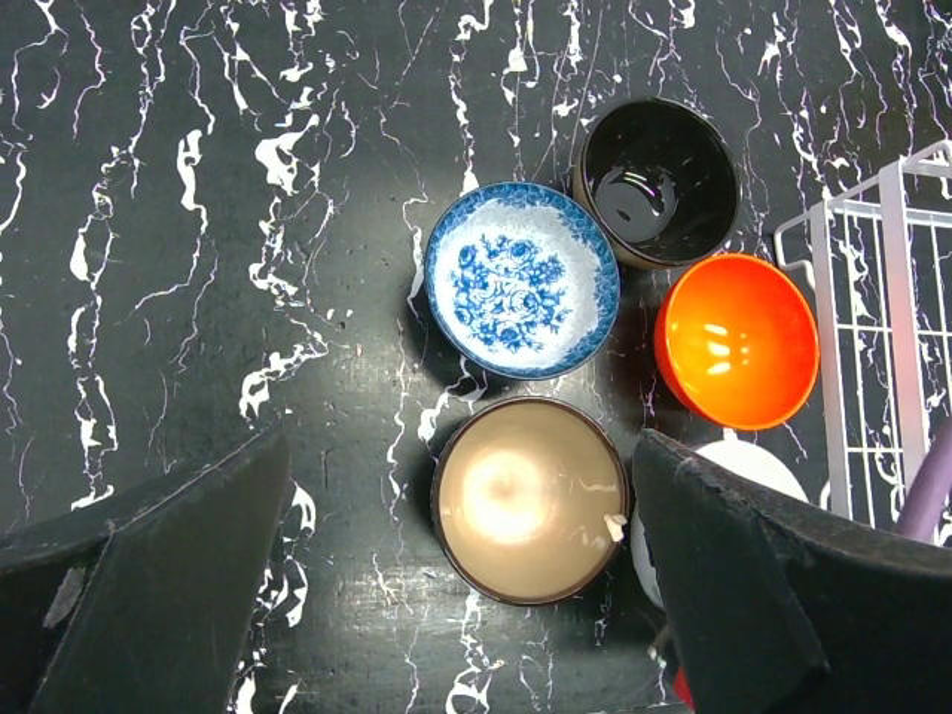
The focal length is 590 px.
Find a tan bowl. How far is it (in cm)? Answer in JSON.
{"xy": [530, 482], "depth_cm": 36.5}
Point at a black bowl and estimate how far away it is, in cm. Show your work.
Location: (656, 174)
Opposite edges: (609, 114), (710, 253)
Span in the image = sqrt((710 - 609)**2 + (253 - 114)**2) = 172 px
True span ~ 10.9 cm
Distance from the camera = focal length * true span / span in the image = 590 * 10.9 / 172 = 37.4 cm
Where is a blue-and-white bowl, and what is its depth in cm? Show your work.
Location: (521, 264)
Opposite edges: (426, 281), (618, 281)
Span in the image = 618 - 426 = 192 px
True span ~ 11.6 cm
Distance from the camera = focal length * true span / span in the image = 590 * 11.6 / 192 = 35.6 cm
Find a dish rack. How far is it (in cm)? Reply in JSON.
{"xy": [900, 298], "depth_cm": 34.2}
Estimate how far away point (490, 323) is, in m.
0.375
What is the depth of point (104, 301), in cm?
33.4
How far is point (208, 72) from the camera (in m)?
0.367
